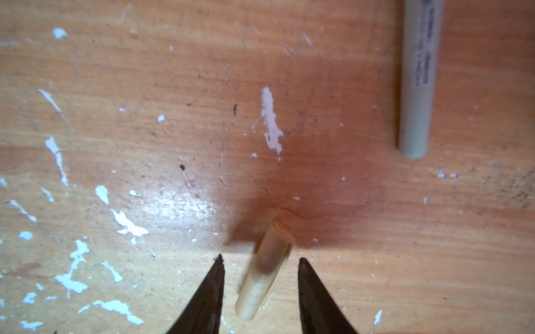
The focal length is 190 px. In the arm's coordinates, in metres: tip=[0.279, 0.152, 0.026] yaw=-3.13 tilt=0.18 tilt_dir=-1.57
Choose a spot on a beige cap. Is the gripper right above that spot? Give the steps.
Beige cap: pixel (265, 269)
Where the gripper would land: (259, 268)
Offset right in the image ≈ 0.003 m
Offset up in the image ≈ 0.000 m
Image right, in the arm's axes = (cos(yaw), sin(yaw)) = (cos(-3.13), sin(-3.13)) = (-1.000, -0.012)
Image up, in the arm's axes = (-sin(yaw), cos(yaw)) = (0.012, -1.000)
Move = offset right * image right + offset up * image up = 0.003 * (-1.000, -0.012) + 0.000 * (0.012, -1.000) = (-0.003, 0.000) m
Goal = tip + move = (0.279, 0.152) + (-0.003, 0.000) = (0.276, 0.152) m
Length of the move = sqrt((-0.003)^2 + 0.000^2) = 0.003 m
Lined up (within 0.02 m)? 0.003 < 0.02, so yes
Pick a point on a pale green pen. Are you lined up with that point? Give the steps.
Pale green pen: pixel (416, 78)
Where the gripper would land: (259, 268)
Offset right in the image ≈ 0.062 m
Offset up in the image ≈ 0.084 m
Image right, in the arm's axes = (cos(yaw), sin(yaw)) = (cos(-3.13), sin(-3.13)) = (-1.000, -0.012)
Image up, in the arm's axes = (-sin(yaw), cos(yaw)) = (0.012, -1.000)
Move = offset right * image right + offset up * image up = 0.062 * (-1.000, -0.012) + 0.084 * (0.012, -1.000) = (-0.061, -0.085) m
Goal = tip + move = (0.279, 0.152) + (-0.061, -0.085) = (0.218, 0.067) m
Length of the move = sqrt((-0.061)^2 + (-0.085)^2) = 0.105 m
Lined up (within 0.02 m)? 0.105 >= 0.02, so no
